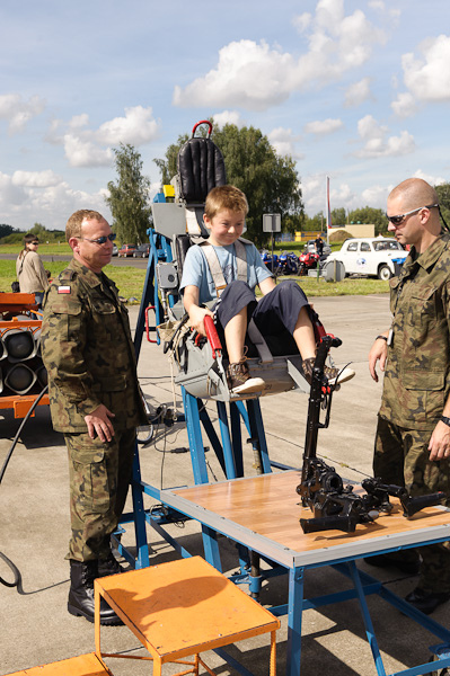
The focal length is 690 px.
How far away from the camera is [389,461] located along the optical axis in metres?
3.94

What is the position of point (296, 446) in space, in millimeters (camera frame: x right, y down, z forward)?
(690, 1056, 6746)

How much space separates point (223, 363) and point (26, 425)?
4.61 m

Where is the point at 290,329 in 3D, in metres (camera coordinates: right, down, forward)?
(0.35, -0.04, 3.68)

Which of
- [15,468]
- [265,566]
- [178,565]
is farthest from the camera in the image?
[15,468]

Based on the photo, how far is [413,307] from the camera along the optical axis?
3553mm

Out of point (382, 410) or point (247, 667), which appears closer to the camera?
point (247, 667)

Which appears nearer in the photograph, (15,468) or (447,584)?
(447,584)

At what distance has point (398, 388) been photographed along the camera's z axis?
3678 mm

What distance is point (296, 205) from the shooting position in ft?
207

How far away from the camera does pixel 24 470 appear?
6066mm

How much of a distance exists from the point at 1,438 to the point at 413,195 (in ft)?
16.8

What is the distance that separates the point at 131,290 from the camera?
23594mm

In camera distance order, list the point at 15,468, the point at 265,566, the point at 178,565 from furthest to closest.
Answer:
the point at 15,468 > the point at 265,566 > the point at 178,565

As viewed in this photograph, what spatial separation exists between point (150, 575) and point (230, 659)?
0.59 metres

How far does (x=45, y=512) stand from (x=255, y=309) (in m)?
2.45

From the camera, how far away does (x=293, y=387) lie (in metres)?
3.81

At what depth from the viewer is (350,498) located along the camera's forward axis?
2.77 meters

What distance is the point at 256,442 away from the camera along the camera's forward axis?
14.3 ft

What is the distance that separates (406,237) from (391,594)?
69.2 inches

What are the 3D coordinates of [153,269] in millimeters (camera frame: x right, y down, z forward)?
(-609, -585, 5961)

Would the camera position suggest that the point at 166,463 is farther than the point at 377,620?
Yes

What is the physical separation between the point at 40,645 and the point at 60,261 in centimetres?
4423
